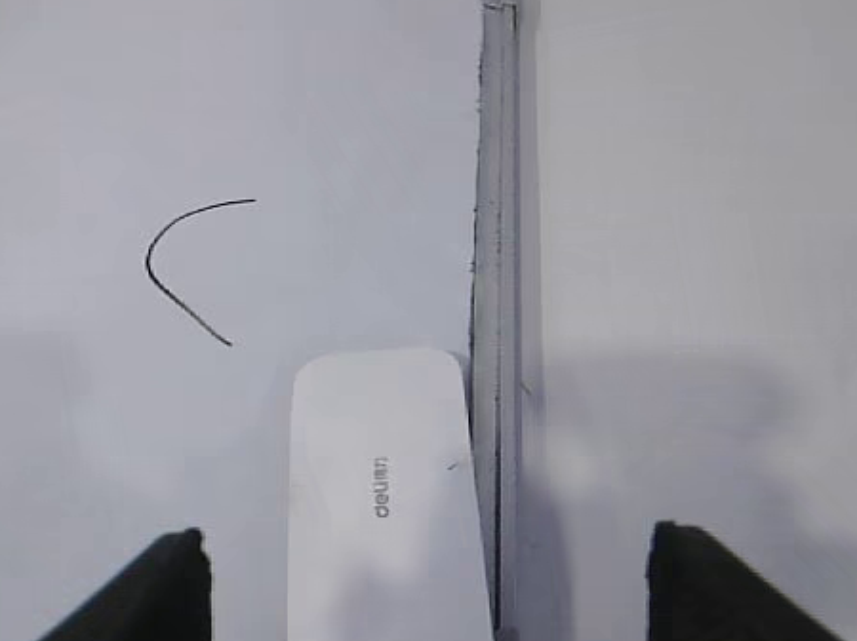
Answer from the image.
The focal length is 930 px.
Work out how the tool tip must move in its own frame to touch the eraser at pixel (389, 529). Left by 0.9 centimetres, down by 9.2 centimetres and forward by 15.6 centimetres
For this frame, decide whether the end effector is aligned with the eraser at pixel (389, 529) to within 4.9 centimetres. Nope
